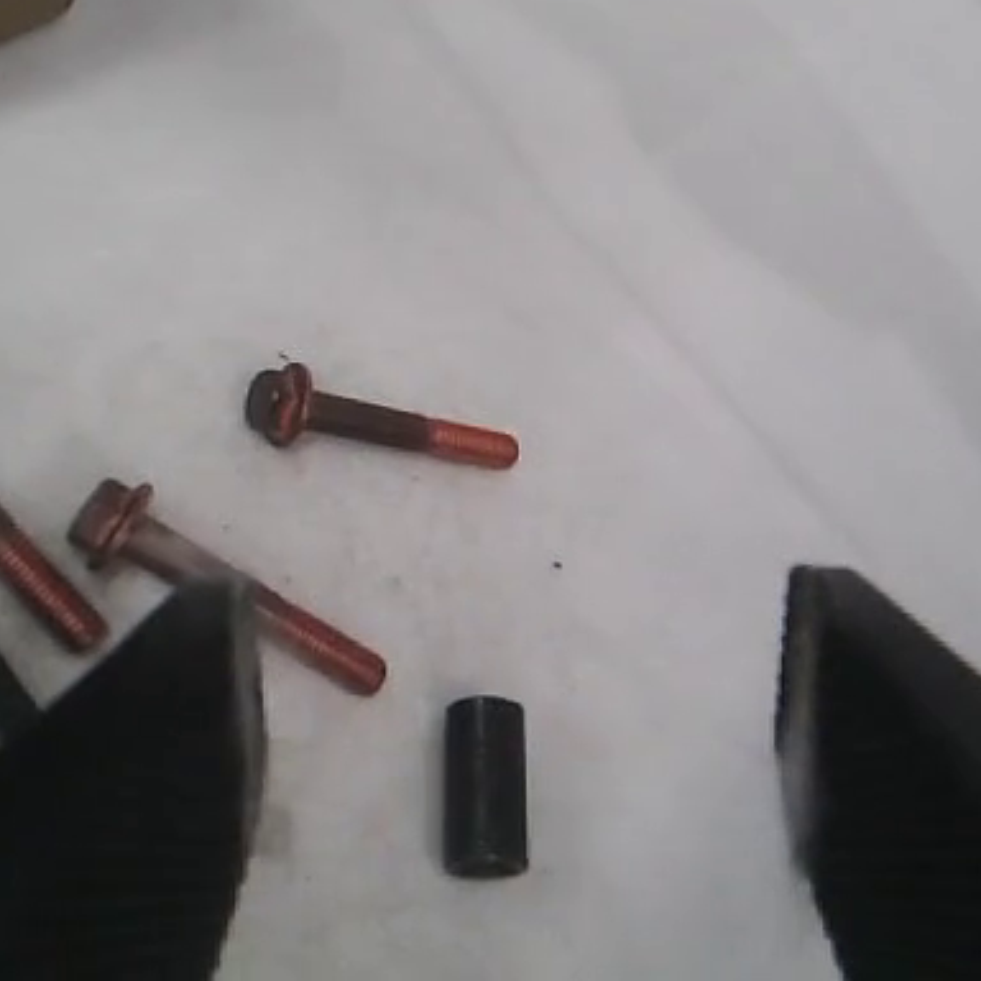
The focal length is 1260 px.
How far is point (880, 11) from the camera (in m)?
0.569
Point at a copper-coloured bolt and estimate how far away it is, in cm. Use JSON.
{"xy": [111, 527], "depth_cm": 25.0}
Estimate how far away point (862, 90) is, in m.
0.522
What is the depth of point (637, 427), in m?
0.363
